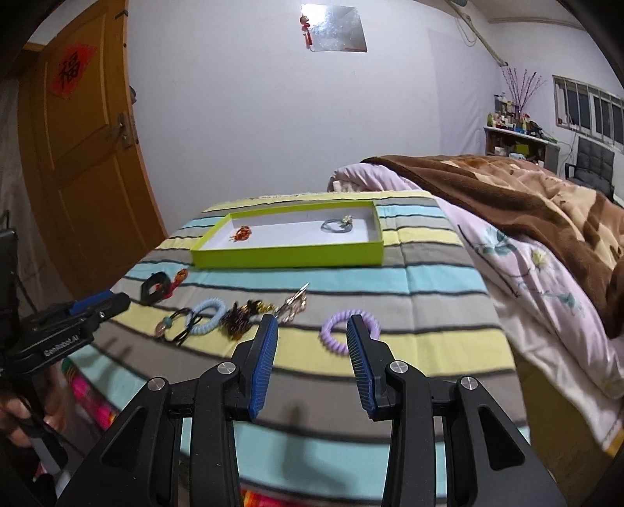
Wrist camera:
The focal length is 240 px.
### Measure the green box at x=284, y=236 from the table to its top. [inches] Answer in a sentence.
It stands 1.3 inches high.

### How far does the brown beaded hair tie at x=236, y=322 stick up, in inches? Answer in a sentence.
Its top is 0.6 inches up.

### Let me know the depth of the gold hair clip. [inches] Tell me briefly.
Maybe 10.0 inches.

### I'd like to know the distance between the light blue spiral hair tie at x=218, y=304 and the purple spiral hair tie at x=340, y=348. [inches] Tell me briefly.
Approximately 6.0 inches.

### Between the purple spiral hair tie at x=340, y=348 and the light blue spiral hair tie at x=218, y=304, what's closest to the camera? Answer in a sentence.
It's the purple spiral hair tie.

